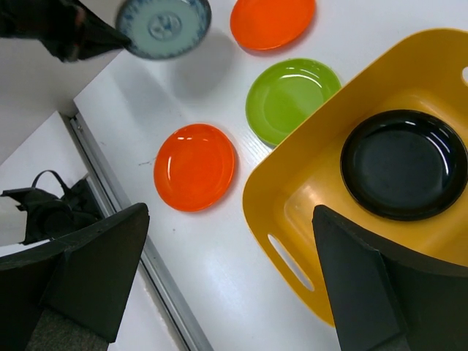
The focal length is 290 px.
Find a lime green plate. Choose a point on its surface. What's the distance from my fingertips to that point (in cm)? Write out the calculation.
Where the fingertips would meet: at (229, 210), depth ≈ 14.9 cm
Lime green plate: at (295, 87), depth ≈ 46.4 cm
Forward = object depth − fingertip depth = 46.4 − 14.9 = 31.5 cm
Right of the fingertips ≈ 9.4 cm
Down from the fingertips ≈ -15.8 cm
Straight-line distance = √(forward² + right² + down²) = √(31.5² + 9.4² + (-15.8)²) = 36.5 cm
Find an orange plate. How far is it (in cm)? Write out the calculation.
Location: (195, 160)
Edge pixels: (183, 211), (205, 124)
Size in the image = √((205 − 183)² + (211 − 124)²) = 90 px
Physical size ≈ 15.1 cm
Depth = focal length × physical size ÷ size in the image = 290 × 15.1 ÷ 90 = 48.7 cm
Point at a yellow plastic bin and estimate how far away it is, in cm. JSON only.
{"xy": [418, 77], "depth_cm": 37.3}
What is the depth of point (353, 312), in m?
0.096
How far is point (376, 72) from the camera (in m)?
0.343
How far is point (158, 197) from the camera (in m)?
0.506
